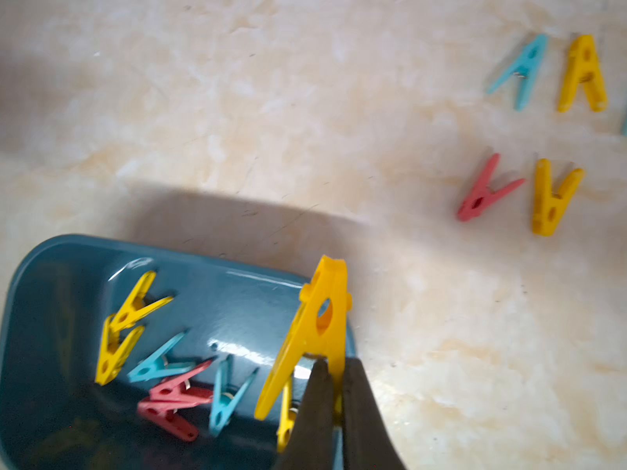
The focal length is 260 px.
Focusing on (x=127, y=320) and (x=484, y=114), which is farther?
(x=127, y=320)

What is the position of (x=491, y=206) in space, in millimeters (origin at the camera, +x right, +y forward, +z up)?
(149, 209, 22)

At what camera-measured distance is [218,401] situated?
22.9 cm

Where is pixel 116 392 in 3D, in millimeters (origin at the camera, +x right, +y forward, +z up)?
(-177, 254, -133)

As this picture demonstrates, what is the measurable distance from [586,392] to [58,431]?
418 mm

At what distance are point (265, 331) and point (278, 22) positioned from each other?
0.862 ft

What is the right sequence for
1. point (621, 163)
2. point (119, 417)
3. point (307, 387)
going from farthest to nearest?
point (119, 417)
point (621, 163)
point (307, 387)

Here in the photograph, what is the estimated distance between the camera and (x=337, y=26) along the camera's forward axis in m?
0.235

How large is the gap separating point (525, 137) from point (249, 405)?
0.316m

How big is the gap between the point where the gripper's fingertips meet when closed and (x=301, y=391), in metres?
0.153

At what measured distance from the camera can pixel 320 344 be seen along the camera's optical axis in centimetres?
9.5

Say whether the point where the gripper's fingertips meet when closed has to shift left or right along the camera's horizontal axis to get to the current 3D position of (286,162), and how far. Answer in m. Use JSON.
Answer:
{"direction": "left", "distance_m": 0.031}

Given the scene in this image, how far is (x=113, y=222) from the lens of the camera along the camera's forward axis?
26.5 centimetres

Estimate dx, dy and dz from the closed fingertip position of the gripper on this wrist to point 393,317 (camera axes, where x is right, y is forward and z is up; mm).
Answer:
(61, 125, -15)

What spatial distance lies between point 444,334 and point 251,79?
0.888ft

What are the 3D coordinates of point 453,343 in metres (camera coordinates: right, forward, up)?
(0.117, 0.212, -0.084)

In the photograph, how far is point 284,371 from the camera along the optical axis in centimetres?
10.9

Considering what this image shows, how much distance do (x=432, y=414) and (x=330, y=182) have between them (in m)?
0.202

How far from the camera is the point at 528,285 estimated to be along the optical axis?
0.203 meters

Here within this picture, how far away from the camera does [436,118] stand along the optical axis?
0.716 feet

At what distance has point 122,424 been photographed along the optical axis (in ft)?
0.793

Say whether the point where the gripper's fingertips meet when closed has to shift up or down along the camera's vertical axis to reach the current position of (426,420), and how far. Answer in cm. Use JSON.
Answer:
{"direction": "down", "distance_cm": 9.5}

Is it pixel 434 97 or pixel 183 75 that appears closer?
pixel 434 97

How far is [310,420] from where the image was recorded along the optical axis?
2.63 inches

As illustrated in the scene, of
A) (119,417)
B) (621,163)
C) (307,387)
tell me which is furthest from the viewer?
(119,417)

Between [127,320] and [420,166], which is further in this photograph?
[127,320]

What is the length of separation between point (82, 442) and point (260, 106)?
0.295 metres
